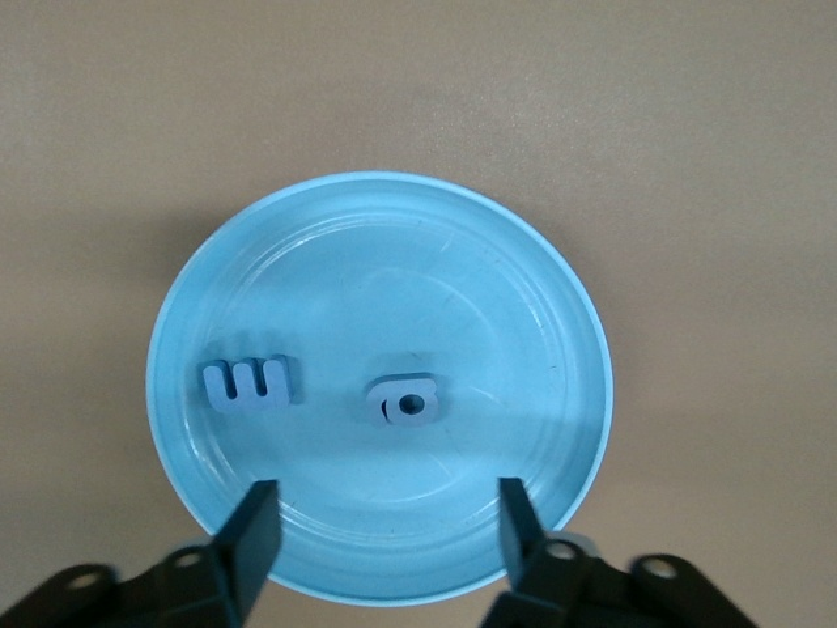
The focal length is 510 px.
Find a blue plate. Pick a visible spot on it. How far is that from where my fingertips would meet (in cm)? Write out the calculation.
Where the fingertips would meet: pixel (387, 500), depth: about 16.4 cm
Blue plate: pixel (368, 278), depth: about 22.2 cm
Ahead = object depth - fingertip depth = 22.2 - 16.4 = 5.8 cm
Right of the fingertips: about -1.2 cm
Down from the fingertips: about -7.6 cm
Straight-line distance = sqrt(ahead^2 + right^2 + down^2) = sqrt(5.8^2 + (-1.2)^2 + (-7.6)^2) = 9.6 cm
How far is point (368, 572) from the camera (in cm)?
24.2
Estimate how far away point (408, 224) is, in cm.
21.2
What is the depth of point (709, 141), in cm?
21.3
